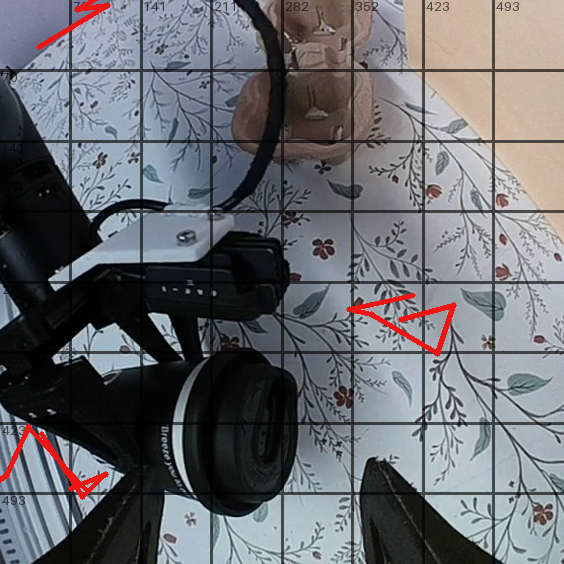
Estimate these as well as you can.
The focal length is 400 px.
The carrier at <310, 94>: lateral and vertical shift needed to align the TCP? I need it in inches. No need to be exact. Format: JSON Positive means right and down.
{"right_in": 2, "down_in": -4}

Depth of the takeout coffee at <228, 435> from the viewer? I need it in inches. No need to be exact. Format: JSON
{"value_in": 6}

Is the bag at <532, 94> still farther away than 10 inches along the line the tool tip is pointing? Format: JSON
{"value": false}

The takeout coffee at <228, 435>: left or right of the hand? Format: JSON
{"value": "left"}

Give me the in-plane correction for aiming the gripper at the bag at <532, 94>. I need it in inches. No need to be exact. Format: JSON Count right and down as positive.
{"right_in": 7, "down_in": -4}

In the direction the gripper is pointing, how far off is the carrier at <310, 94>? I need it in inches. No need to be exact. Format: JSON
{"value_in": 11}

